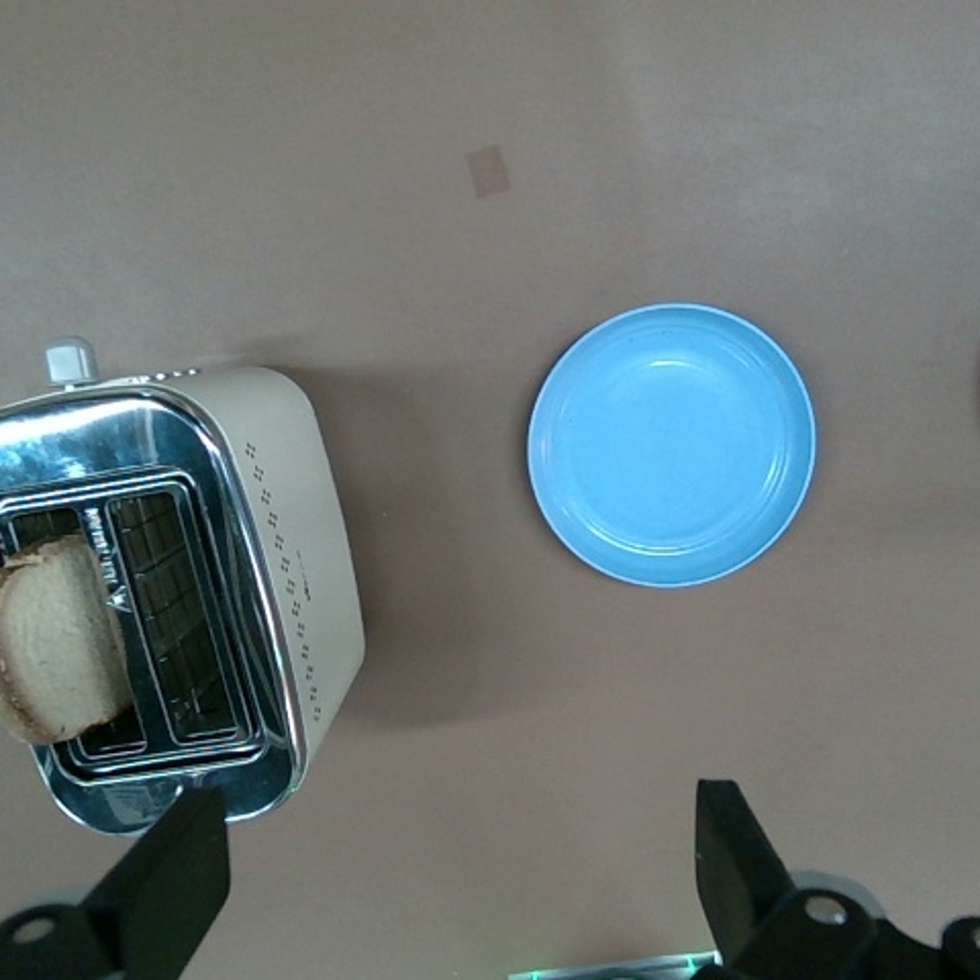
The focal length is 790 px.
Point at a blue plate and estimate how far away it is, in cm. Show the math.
Location: (670, 429)
Opposite edges: (529, 446), (815, 446)
Size in pixels = 815 − 529 = 286 px
Physical size ≈ 19.8 cm
Distance from the camera = focal length × physical size / size in pixels = 790 × 19.8 / 286 = 54.7 cm
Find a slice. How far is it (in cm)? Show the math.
Location: (45, 642)
Opposite edges: (17, 553), (72, 737)
Size in pixels = √((72 − 17)² + (737 − 553)²) = 192 px
Physical size ≈ 9.8 cm
Distance from the camera = focal length × physical size / size in pixels = 790 × 9.8 / 192 = 40.3 cm
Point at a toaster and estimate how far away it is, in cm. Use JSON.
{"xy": [190, 474], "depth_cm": 39.5}
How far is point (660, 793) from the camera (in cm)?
63.3
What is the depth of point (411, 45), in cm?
51.6
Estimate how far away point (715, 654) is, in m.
0.605
